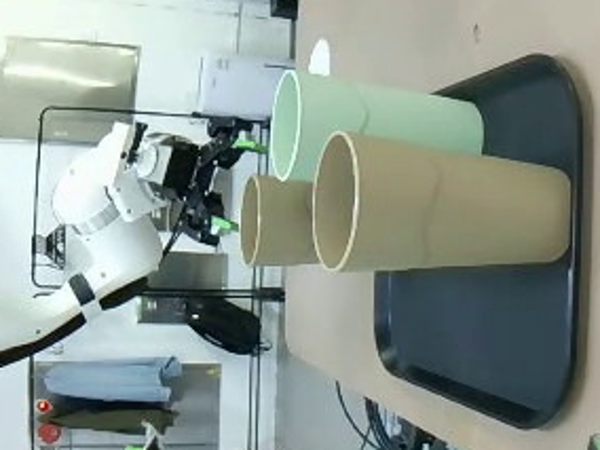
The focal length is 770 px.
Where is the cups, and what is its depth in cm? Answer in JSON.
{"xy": [423, 174], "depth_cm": 44.1}
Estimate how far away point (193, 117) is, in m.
4.21
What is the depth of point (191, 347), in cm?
423.1
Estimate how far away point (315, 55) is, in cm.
107.7
